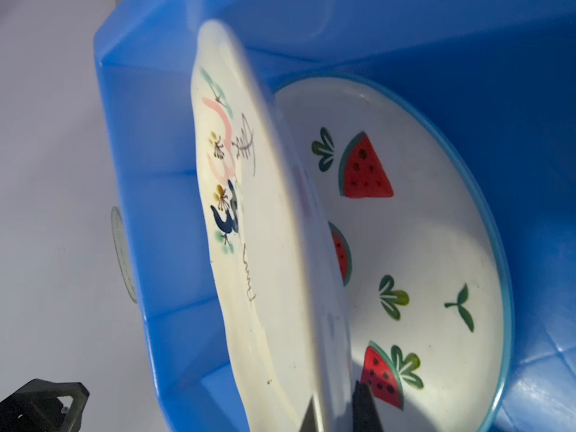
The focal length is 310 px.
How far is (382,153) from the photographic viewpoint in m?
0.14

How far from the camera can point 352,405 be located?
0.228ft

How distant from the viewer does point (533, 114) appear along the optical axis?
96mm

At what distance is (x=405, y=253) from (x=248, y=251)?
0.235 feet

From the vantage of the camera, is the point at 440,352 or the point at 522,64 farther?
the point at 440,352

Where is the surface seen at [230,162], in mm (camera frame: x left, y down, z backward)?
(23, -21, -138)

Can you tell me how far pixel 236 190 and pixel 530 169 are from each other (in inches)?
4.52

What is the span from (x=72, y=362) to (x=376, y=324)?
0.69 metres

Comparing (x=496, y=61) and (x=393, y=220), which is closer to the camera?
(x=496, y=61)

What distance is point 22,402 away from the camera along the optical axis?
34.0 cm

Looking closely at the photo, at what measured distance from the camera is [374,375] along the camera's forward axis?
170mm

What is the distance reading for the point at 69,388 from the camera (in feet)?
1.06

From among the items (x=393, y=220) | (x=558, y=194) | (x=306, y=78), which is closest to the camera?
(x=558, y=194)

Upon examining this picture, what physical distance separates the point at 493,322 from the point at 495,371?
0.02m

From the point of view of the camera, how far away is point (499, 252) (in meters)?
0.10

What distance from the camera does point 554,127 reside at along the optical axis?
0.09 m

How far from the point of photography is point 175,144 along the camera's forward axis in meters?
0.23

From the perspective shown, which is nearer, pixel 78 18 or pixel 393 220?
pixel 393 220

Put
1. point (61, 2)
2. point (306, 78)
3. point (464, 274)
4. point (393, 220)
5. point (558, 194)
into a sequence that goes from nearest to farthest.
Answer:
point (558, 194) < point (464, 274) < point (393, 220) < point (306, 78) < point (61, 2)

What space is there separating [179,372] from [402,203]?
21.8cm

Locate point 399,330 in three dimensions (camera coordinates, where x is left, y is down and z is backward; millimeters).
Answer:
(-57, 55, -150)

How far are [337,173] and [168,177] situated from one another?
0.12m

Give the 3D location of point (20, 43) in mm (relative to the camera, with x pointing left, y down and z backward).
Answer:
(396, -243, -552)
